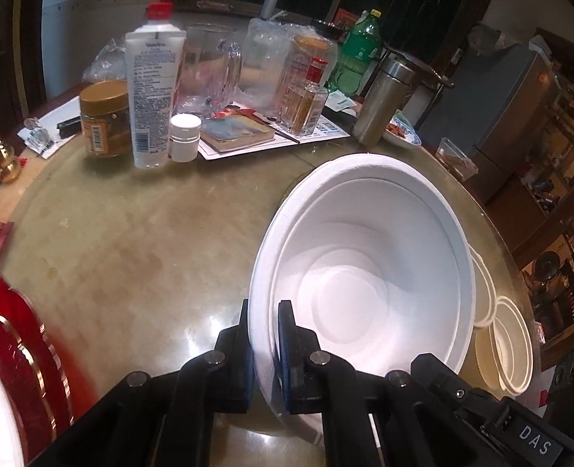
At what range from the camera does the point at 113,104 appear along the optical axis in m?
0.201

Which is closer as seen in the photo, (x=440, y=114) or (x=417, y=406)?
(x=417, y=406)

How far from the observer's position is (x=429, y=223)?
5.95 inches

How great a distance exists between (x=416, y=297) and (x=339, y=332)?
0.062 metres

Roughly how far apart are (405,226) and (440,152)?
2.586 feet

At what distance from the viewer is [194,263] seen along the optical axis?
239 millimetres

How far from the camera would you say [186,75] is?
284mm

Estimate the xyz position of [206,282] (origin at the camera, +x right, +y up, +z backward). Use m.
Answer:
(-0.076, -0.046, -0.232)

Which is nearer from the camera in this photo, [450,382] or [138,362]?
[450,382]

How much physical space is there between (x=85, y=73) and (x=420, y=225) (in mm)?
660

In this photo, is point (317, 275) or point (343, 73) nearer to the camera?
point (317, 275)

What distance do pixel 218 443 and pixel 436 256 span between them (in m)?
0.214

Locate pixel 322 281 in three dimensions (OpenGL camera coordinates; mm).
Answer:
(21, -29, -152)

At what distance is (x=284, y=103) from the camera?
1.249 ft

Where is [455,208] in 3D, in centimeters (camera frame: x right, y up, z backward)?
(41.2, 6.4, -53.1)

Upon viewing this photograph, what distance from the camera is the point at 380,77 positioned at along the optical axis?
1.289ft

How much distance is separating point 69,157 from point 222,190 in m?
0.239

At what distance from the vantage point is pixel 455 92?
1.265 m

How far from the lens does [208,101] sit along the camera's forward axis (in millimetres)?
327

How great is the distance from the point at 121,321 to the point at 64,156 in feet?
0.883

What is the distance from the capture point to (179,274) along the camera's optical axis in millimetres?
227

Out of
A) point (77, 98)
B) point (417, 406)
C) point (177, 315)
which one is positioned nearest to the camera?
point (417, 406)

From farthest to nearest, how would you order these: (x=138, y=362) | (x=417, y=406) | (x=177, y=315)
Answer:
(x=177, y=315) > (x=138, y=362) > (x=417, y=406)
